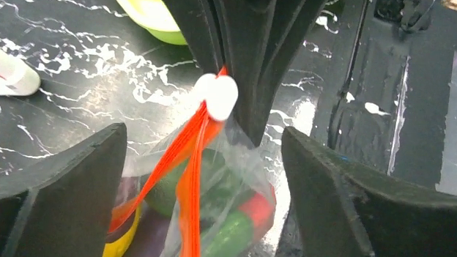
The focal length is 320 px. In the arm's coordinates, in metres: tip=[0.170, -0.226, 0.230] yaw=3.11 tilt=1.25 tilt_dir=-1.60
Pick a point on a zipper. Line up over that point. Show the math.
Zipper: pixel (190, 154)
Going straight down, the gripper lands at: (202, 132)
Error right in the image ~ -0.003 m
Error up in the image ~ -0.016 m
Image right, in the arm's axes = (cos(yaw), sin(yaw)) = (cos(3.11), sin(3.11)) = (-1.000, 0.032)
Image up, in the arm's axes = (-sin(yaw), cos(yaw)) = (-0.032, -1.000)
Move = error right * image right + error up * image up = -0.003 * (-1.000, 0.032) + (-0.016) * (-0.032, -1.000) = (0.004, 0.016) m
Target = tip + move = (0.170, -0.226) + (0.004, 0.016) = (0.174, -0.210) m
Distance to move = sqrt(0.004**2 + 0.016**2) = 0.016 m
Lined up to begin with (within 0.02 m)? 0.016 < 0.02, so yes
